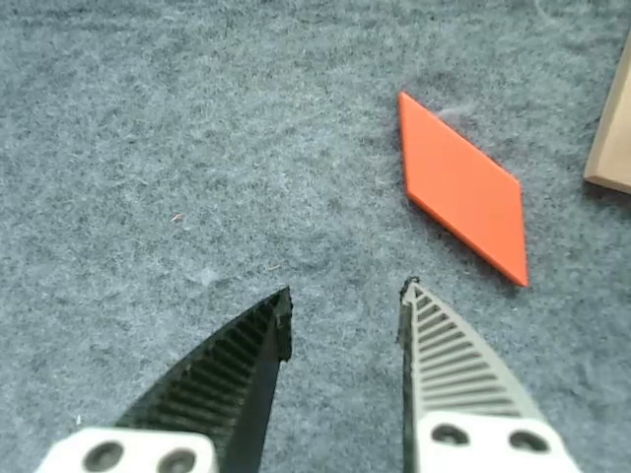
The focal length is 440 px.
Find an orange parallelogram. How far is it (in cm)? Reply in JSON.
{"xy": [455, 181], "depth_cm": 14.5}
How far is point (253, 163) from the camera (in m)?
0.161
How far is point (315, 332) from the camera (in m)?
0.155
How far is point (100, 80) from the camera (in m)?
0.171
